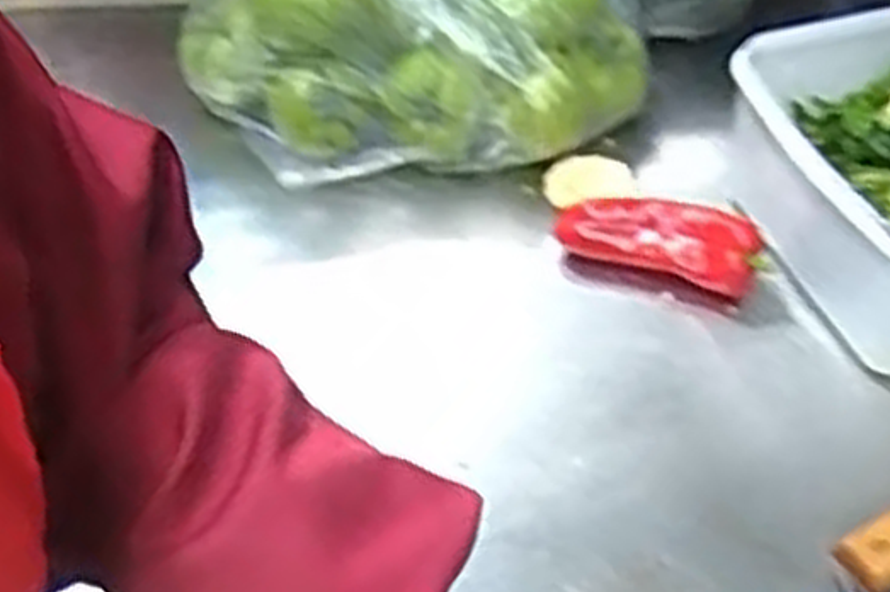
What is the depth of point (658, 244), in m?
0.735
